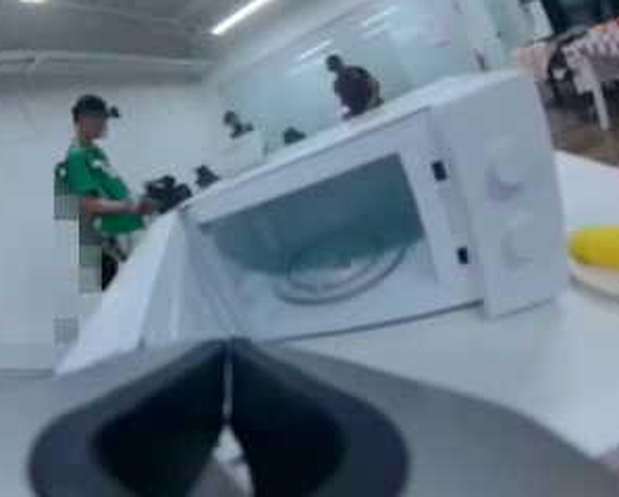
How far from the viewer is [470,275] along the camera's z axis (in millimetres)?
367

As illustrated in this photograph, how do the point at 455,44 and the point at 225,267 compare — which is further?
the point at 455,44

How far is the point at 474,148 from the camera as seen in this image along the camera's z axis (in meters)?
0.277

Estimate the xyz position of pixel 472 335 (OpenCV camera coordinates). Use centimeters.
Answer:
(18.7, 10.2, 36.1)

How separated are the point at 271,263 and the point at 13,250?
2.832 metres

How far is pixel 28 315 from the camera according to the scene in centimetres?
205.5

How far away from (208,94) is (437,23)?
162.90 inches

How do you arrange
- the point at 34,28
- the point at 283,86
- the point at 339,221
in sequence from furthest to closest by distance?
the point at 283,86
the point at 34,28
the point at 339,221

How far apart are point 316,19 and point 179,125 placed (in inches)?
114.90

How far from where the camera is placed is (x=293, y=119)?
5.232 m

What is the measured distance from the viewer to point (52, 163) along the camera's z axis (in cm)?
241.7

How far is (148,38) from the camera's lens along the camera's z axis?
142.61 inches

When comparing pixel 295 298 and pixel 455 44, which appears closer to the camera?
pixel 295 298

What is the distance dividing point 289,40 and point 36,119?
4.178m

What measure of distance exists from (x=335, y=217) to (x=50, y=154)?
10.893ft

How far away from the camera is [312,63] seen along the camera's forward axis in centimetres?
478.8

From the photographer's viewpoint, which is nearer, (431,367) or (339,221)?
(431,367)

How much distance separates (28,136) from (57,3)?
4.562ft

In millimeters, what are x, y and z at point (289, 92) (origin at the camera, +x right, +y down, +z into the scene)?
(-257, -2703, 5063)

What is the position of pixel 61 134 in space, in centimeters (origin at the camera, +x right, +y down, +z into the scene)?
(-264.7, -117.6, 252.2)

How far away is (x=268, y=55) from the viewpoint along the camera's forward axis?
481.8 cm

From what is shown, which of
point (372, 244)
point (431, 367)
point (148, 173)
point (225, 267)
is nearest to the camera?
point (431, 367)

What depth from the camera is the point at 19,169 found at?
6.863 feet
